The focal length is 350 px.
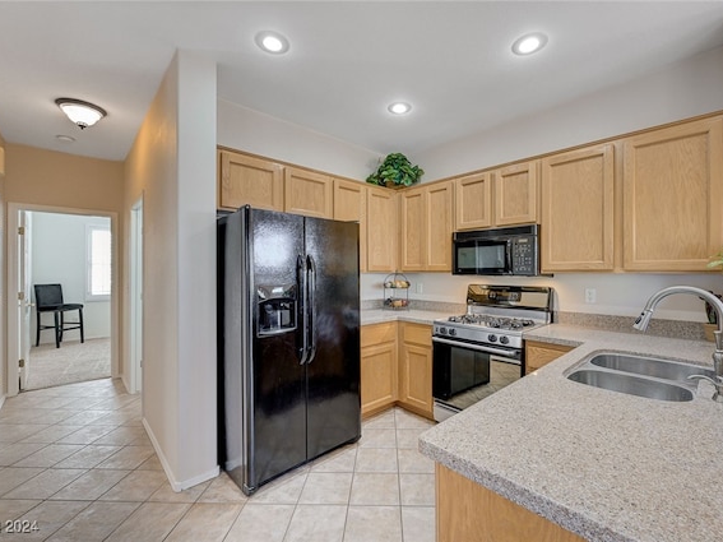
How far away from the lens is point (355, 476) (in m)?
2.19

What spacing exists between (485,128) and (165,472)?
3.65m

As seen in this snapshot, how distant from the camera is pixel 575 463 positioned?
739mm

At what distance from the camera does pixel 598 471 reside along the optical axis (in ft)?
2.32

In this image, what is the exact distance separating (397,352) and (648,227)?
2.06 m

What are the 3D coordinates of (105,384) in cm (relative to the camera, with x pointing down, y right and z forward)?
(130, -292, 407)

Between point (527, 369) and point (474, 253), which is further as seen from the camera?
point (474, 253)

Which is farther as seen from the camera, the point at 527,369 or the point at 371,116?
the point at 371,116

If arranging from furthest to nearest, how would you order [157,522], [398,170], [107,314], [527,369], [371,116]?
[107,314]
[398,170]
[371,116]
[527,369]
[157,522]

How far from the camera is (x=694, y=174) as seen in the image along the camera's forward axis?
6.30 feet

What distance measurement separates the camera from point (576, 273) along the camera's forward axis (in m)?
2.62

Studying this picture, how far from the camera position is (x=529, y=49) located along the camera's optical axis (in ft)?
6.59

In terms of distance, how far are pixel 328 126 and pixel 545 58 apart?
1783mm

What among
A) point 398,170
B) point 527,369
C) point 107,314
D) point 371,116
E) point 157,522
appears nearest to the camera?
point 157,522

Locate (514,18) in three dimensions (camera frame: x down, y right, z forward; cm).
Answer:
(-132, 80, 177)

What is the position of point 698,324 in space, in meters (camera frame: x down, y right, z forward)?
(0.34, 2.11, 2.08)

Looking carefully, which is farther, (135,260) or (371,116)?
(135,260)

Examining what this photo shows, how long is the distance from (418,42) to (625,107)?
5.28 feet

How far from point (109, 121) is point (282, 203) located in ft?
5.68

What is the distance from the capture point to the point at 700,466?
711 mm

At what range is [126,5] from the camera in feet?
5.74

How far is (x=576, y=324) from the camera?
2.61 m

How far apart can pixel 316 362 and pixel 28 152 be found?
389cm
